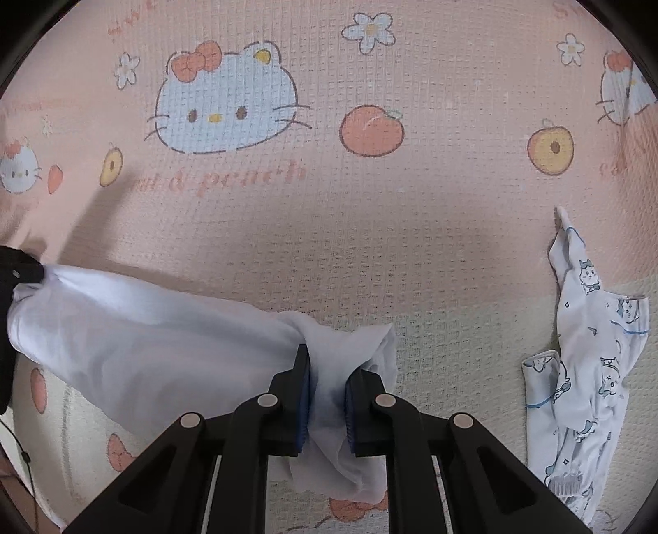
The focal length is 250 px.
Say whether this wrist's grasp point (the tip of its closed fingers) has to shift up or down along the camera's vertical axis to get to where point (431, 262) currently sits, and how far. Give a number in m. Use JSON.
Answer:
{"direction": "up", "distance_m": 0.051}

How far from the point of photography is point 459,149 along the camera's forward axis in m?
0.24

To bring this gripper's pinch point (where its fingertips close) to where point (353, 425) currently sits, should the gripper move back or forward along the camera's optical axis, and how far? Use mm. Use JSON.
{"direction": "back", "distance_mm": 58}

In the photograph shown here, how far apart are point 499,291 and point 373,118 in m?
0.23

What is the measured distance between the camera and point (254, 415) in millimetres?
68

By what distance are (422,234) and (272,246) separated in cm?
12.7

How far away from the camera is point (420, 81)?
8.58 inches

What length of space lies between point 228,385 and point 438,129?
326 mm

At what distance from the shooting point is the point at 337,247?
0.652ft

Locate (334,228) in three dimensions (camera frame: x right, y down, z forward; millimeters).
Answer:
(6, -43, 206)

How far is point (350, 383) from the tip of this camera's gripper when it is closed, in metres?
0.04

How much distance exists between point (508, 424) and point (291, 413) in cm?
17.7

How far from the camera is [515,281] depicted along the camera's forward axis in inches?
7.25

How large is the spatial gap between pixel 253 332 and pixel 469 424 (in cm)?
11.0

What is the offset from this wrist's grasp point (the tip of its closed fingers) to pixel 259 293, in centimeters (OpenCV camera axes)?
(-5.2, -2.6, 5.3)

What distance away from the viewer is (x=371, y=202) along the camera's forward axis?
21.9 cm

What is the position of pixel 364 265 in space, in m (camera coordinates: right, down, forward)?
(0.029, -0.011, 0.192)

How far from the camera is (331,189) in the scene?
0.23 m

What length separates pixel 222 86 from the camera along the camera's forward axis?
21.6cm

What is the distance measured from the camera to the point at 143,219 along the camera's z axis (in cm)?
21.7

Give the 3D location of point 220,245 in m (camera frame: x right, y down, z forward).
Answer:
(-0.091, -0.030, 0.201)

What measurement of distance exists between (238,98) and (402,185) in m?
0.22
